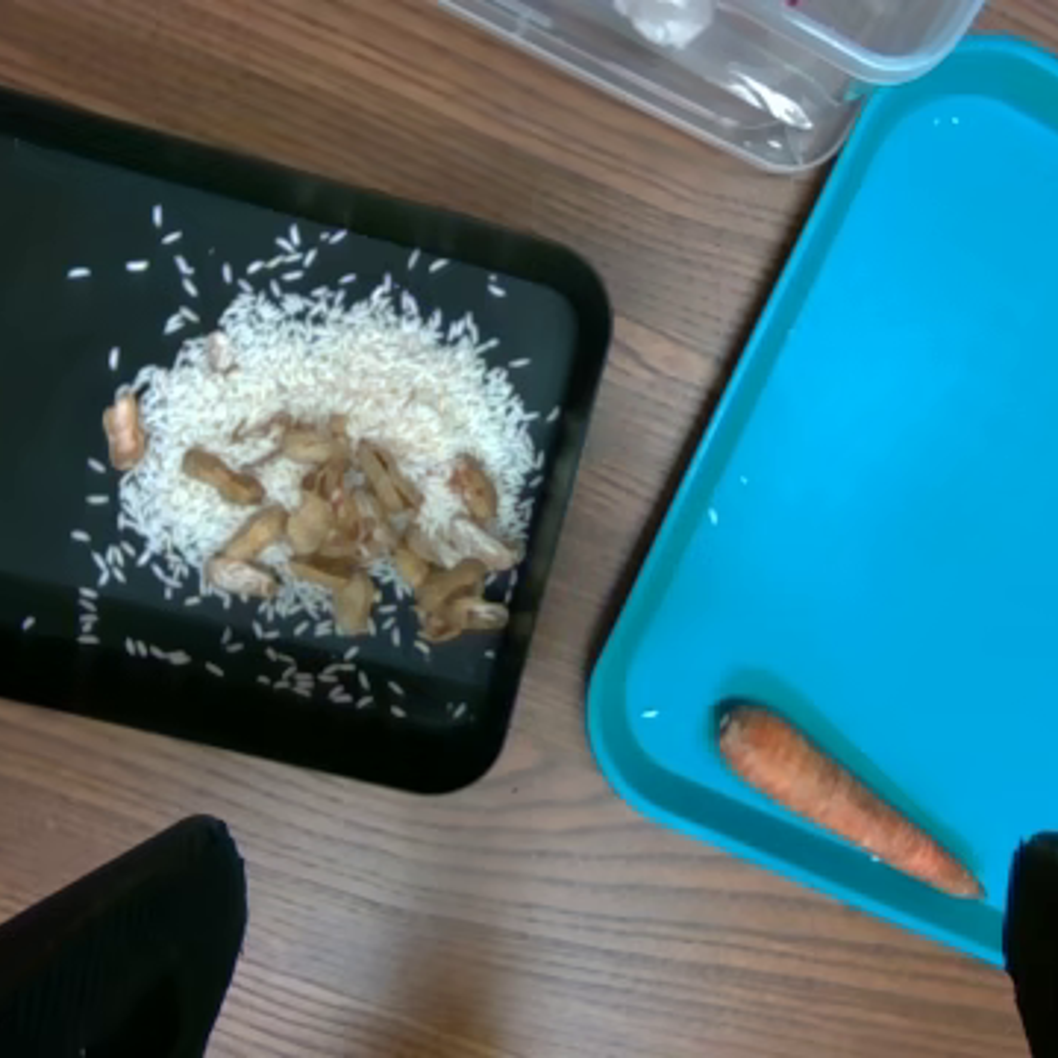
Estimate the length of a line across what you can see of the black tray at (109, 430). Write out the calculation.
Real size ≈ 20.2 cm
Opposite edges: (37, 703), (186, 141)
Apparent size = sqrt((186 - 37)^2 + (703 - 141)^2) = 581 px
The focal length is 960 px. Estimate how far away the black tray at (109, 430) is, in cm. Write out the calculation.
Distance from the camera = focal length * real size / apparent size = 960 * 20.2 / 581 = 33.4 cm
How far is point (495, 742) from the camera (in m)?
0.332
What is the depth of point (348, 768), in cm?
34.1
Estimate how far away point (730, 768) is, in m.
0.365
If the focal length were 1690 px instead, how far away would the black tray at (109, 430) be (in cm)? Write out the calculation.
Distance from the camera = focal length * real size / apparent size = 1690 * 20.2 / 581 = 58.8 cm
